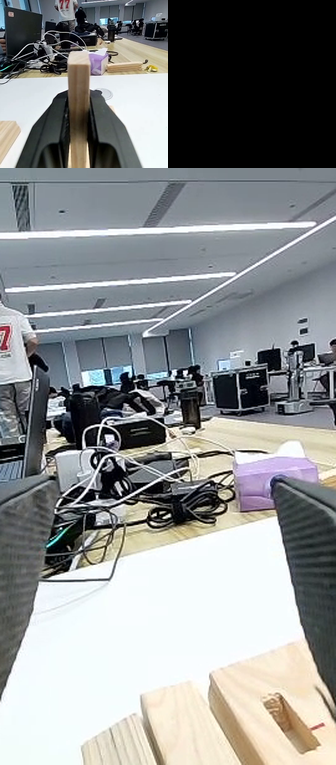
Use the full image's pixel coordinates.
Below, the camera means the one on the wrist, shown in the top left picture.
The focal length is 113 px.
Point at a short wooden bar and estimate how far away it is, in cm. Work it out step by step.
Pixel: (79, 86)
Endpoints: (68, 109), (88, 109)
Size in pixels = 88 − 68 = 20 px
Actual size ≈ 1.2 cm
Distance from the camera = focal length × actual size ÷ size in pixels = 113 × 1.2 ÷ 20 = 6.8 cm
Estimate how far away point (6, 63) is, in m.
0.476
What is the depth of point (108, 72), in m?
0.394
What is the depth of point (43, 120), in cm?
6.1
